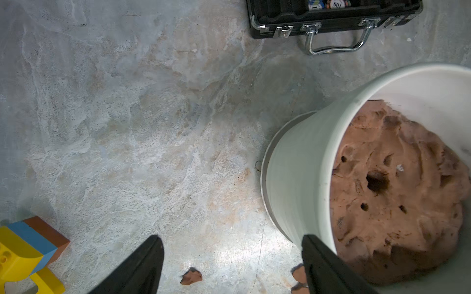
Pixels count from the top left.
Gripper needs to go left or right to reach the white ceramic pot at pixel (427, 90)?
Right
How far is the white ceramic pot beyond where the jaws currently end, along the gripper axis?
4.0 inches
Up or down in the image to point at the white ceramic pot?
Up
